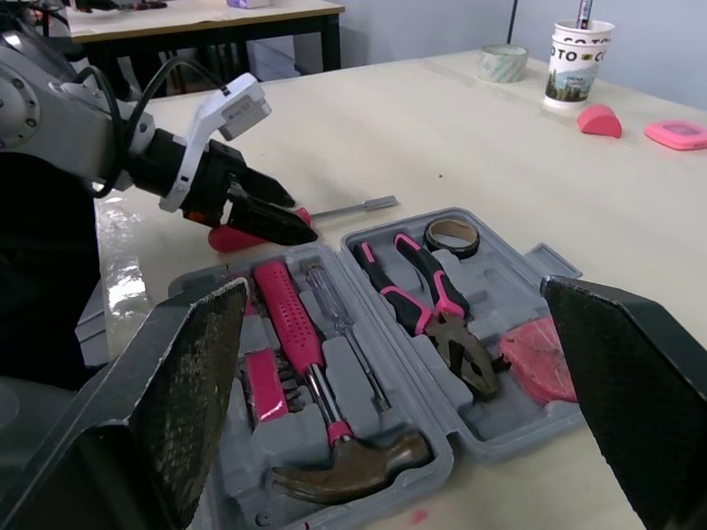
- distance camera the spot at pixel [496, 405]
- 9.2 in
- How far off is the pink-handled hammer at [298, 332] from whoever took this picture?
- 10.6 in
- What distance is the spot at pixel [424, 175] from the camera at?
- 18.2 in
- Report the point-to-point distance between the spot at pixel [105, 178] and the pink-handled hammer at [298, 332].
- 7.0 in
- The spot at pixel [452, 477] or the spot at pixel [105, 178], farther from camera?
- The spot at pixel [105, 178]
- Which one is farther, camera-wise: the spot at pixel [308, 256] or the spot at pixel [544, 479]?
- The spot at pixel [308, 256]
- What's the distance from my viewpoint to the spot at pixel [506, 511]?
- 8.0 in
